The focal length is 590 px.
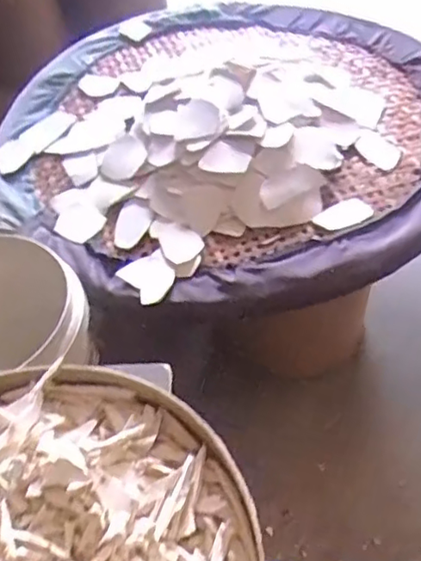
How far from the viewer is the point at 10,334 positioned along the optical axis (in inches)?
34.83

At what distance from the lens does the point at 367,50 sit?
1.108m

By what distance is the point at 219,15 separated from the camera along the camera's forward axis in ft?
4.091

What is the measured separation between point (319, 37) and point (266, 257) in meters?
0.528

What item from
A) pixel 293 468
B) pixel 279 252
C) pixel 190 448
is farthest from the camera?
pixel 293 468

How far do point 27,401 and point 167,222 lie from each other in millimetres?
530

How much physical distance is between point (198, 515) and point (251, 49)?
1.023 metres

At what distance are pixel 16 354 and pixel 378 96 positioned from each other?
0.735 metres

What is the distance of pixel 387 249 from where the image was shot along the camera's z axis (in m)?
0.838

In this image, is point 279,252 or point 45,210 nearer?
point 279,252

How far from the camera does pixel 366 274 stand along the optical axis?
838 mm

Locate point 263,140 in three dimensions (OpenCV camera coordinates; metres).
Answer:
(0.081, -0.211, 0.931)

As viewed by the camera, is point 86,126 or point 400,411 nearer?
point 400,411

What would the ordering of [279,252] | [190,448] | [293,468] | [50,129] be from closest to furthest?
[190,448]
[279,252]
[293,468]
[50,129]

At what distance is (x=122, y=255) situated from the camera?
91.7cm

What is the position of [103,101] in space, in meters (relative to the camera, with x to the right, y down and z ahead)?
(-0.202, -0.334, 1.169)

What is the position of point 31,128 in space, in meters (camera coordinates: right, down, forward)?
(-0.326, -0.273, 1.120)

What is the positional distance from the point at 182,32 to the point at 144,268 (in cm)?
62.8

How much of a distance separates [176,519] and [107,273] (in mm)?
581

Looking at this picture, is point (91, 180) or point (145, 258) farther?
point (91, 180)

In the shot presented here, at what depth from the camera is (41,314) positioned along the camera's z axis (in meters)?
0.859

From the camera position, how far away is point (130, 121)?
108.5 cm

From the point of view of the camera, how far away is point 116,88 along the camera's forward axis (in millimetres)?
1180
